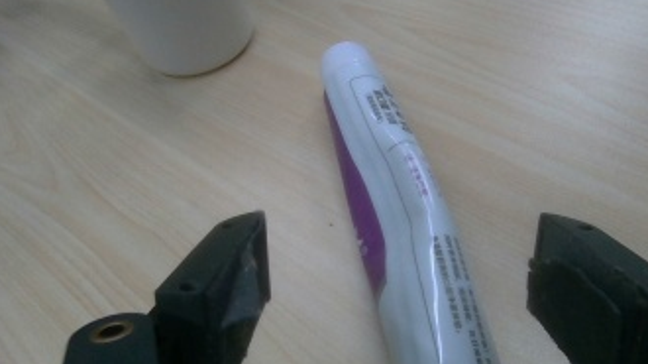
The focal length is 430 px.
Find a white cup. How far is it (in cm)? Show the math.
Location: (179, 12)
Edges: (122, 25), (252, 25)
Size in pixels = 252 − 122 = 130 px
Actual size ≈ 7.0 cm
Distance from the camera = focal length × actual size ÷ size in pixels = 430 × 7.0 ÷ 130 = 23.2 cm
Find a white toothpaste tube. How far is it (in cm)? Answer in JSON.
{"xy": [438, 333], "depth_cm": 11.7}
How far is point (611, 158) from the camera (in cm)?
18.2
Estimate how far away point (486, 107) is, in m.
0.208
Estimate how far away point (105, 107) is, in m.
0.245
